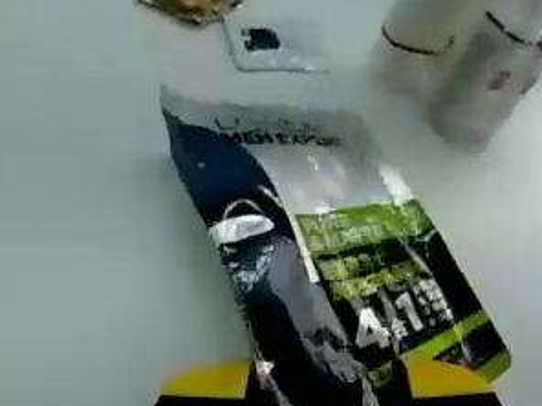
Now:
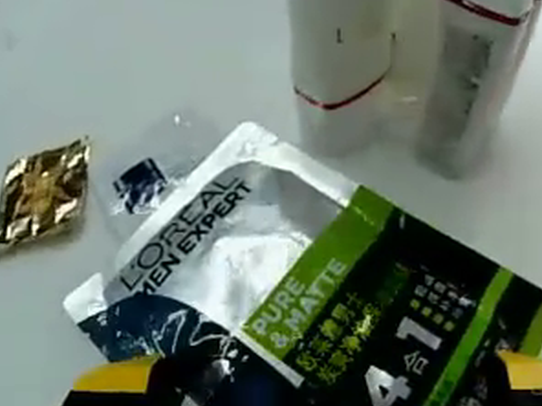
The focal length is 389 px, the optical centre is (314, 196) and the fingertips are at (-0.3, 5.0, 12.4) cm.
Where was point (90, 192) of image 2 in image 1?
[227, 23]
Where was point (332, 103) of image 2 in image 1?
[397, 47]
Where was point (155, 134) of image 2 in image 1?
[284, 23]
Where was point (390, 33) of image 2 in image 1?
[451, 34]
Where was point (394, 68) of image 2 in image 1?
[443, 54]
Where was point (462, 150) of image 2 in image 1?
[456, 114]
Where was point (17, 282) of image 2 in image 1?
[149, 31]
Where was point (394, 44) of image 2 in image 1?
[450, 43]
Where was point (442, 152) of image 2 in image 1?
[440, 110]
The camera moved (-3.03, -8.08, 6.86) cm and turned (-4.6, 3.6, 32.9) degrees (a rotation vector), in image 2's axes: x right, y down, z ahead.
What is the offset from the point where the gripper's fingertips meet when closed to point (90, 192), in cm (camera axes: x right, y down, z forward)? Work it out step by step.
Match in image 1: (227, 23)
Lens distortion: too large to triangulate
Depth by eye: about 16.3 cm
Right of the camera: about -10.7 cm
Down from the camera: about -0.2 cm
Offset = (right, down, depth) - fingertips = (-10.7, -0.2, 16.3) - (-0.3, 5.0, 12.4) = (-10.4, -5.2, 3.9) cm
Between the fingers? no
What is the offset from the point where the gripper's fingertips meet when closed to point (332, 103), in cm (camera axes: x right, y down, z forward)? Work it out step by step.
Match in image 1: (397, 47)
Lens distortion: too large to triangulate
Depth by eye: about 14.2 cm
Right of the camera = (x - centre x) * depth / focal length = (332 - 314) * 14.2 / 389 = 0.7 cm
Down from the camera = (y - centre y) * depth / focal length = (103 - 196) * 14.2 / 389 = -3.4 cm
Offset = (right, down, depth) - fingertips = (0.7, -3.4, 14.2) - (-0.3, 5.0, 12.4) = (1.0, -8.4, 1.8) cm
Between the fingers? no
